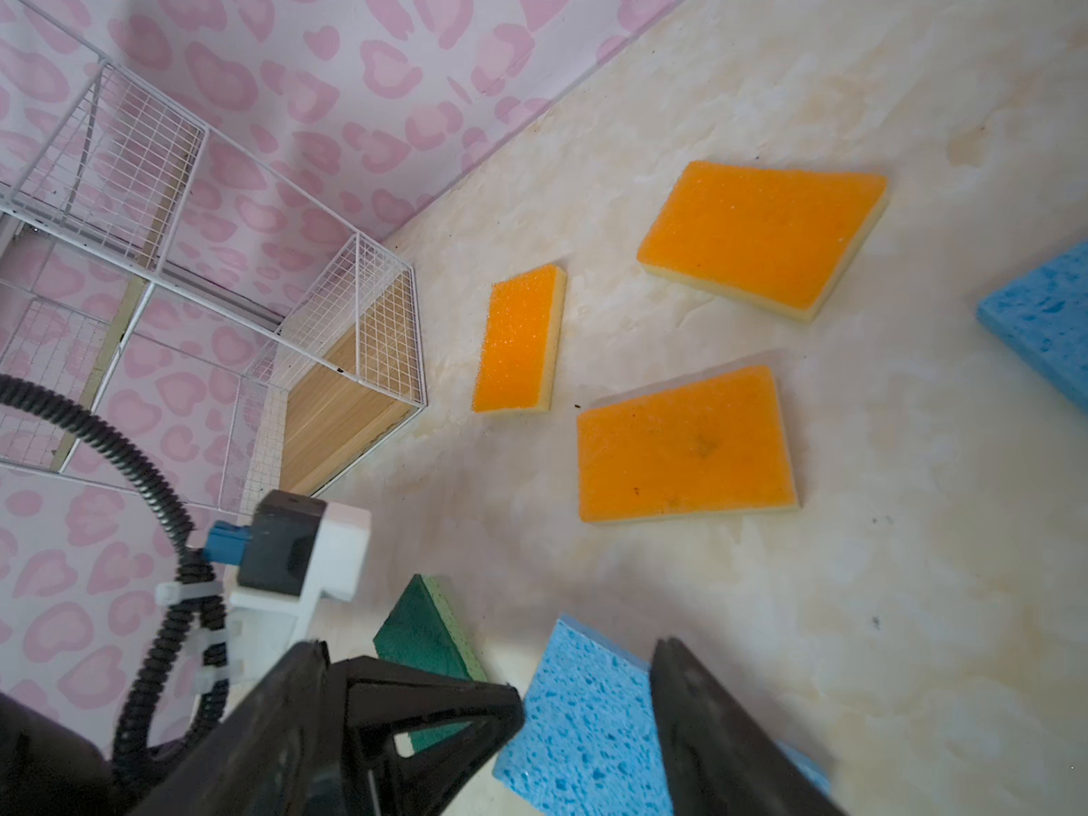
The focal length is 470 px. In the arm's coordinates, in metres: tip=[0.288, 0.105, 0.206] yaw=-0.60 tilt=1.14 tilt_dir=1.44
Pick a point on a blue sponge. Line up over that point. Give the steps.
Blue sponge: pixel (580, 762)
Where the gripper would land: (773, 659)
Gap right in the image ≈ -0.069 m
Gap up in the image ≈ -0.037 m
Image right, in the arm's axes = (cos(yaw), sin(yaw)) = (cos(-0.60), sin(-0.60)) = (0.825, -0.565)
Image up, in the arm's axes = (-sin(yaw), cos(yaw)) = (0.565, 0.825)
Move = gap right * image right + gap up * image up = -0.069 * (0.825, -0.565) + (-0.037) * (0.565, 0.825) = (-0.078, 0.008) m
Target = tip + move = (0.288, 0.105) + (-0.078, 0.008) = (0.210, 0.113) m
Length of the move = sqrt((-0.078)^2 + 0.008^2) = 0.078 m
Already lined up (within 0.02 m)? 0.078 >= 0.02, so no
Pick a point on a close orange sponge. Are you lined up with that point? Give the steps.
Close orange sponge: pixel (516, 376)
Where the gripper would land: (773, 659)
Gap right in the image ≈ -0.129 m
Gap up in the image ≈ 0.188 m
Image right, in the arm's axes = (cos(yaw), sin(yaw)) = (cos(-0.60), sin(-0.60)) = (0.825, -0.565)
Image up, in the arm's axes = (-sin(yaw), cos(yaw)) = (0.565, 0.825)
Move = gap right * image right + gap up * image up = -0.129 * (0.825, -0.565) + 0.188 * (0.565, 0.825) = (0.000, 0.228) m
Target = tip + move = (0.288, 0.105) + (0.000, 0.228) = (0.288, 0.333) m
Length of the move = sqrt(0.000^2 + 0.228^2) = 0.228 m
Lined up (within 0.02 m)? 0.228 >= 0.02, so no
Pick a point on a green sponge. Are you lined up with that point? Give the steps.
Green sponge: pixel (418, 640)
Where the gripper would land: (773, 659)
Gap right in the image ≈ -0.238 m
Gap up in the image ≈ 0.014 m
Image right, in the arm's axes = (cos(yaw), sin(yaw)) = (cos(-0.60), sin(-0.60)) = (0.825, -0.565)
Image up, in the arm's axes = (-sin(yaw), cos(yaw)) = (0.565, 0.825)
Move = gap right * image right + gap up * image up = -0.238 * (0.825, -0.565) + 0.014 * (0.565, 0.825) = (-0.188, 0.146) m
Target = tip + move = (0.288, 0.105) + (-0.188, 0.146) = (0.100, 0.251) m
Length of the move = sqrt((-0.188)^2 + 0.146^2) = 0.238 m
Lined up (within 0.02 m)? 0.238 >= 0.02, so no
